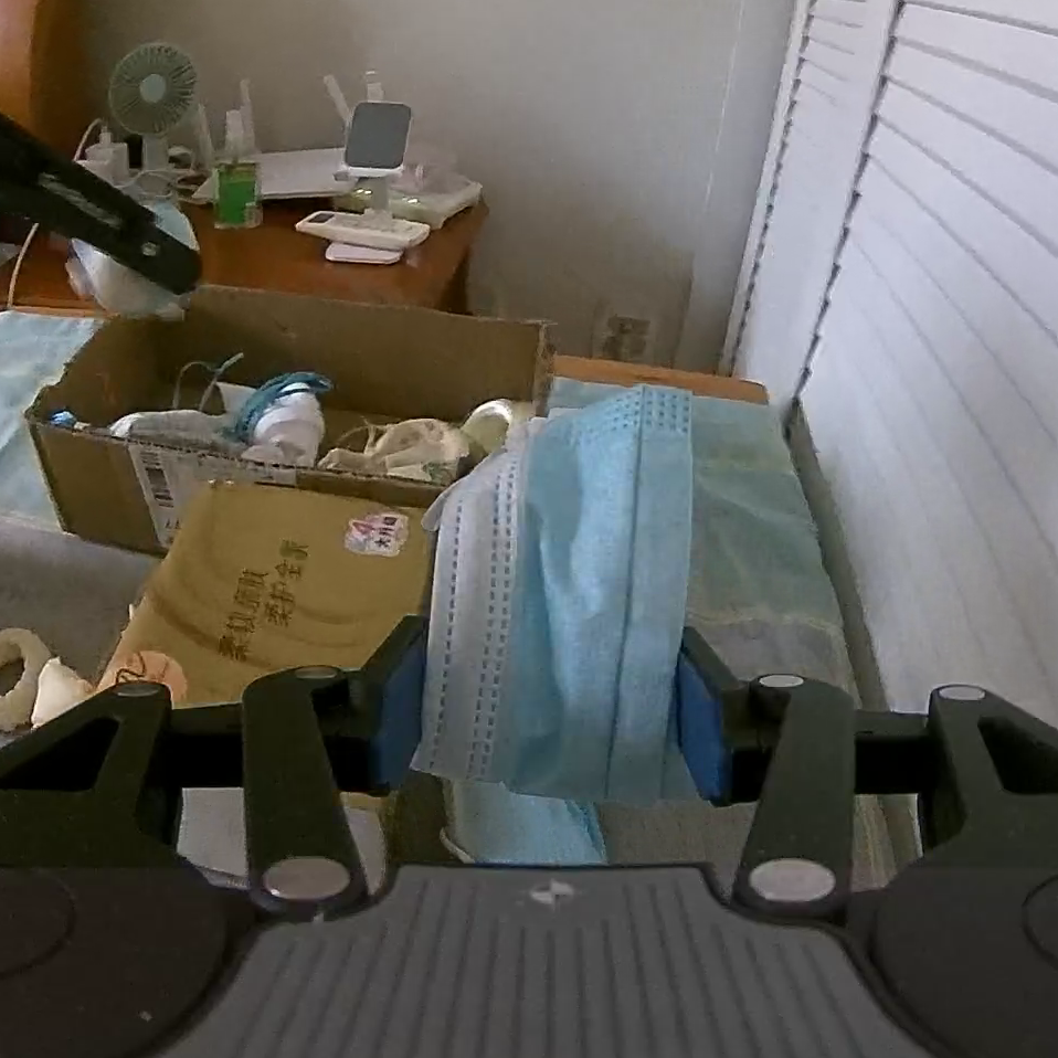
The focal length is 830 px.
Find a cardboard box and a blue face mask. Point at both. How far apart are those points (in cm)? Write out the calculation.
Cardboard box: at (399, 363), depth ~ 42.5 cm
Blue face mask: at (564, 552), depth ~ 13.3 cm
Gap in the image plane ~ 10.3 cm
Depth gap = 42.5 - 13.3 = 29.2 cm
Distance = sqrt(gap in the image plane**2 + depth gap**2) = sqrt(10.3**2 + 29.2**2) = 31.0 cm
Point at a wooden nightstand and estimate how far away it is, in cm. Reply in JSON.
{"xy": [270, 258], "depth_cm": 76.2}
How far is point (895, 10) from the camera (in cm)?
40.1
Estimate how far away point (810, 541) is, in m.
0.40
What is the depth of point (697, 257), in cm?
101.5
